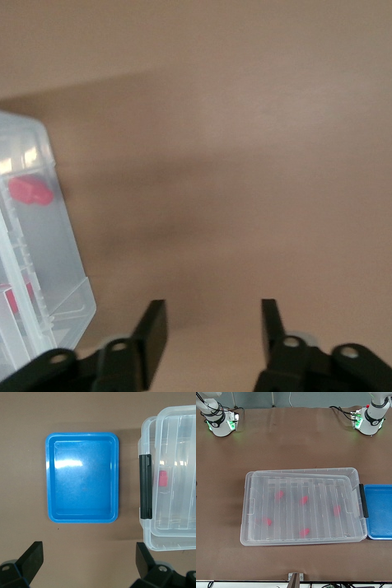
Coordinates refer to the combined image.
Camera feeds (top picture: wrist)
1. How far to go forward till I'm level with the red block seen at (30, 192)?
About 295 mm
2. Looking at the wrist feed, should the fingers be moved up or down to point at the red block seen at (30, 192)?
Up
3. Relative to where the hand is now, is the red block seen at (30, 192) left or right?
Left
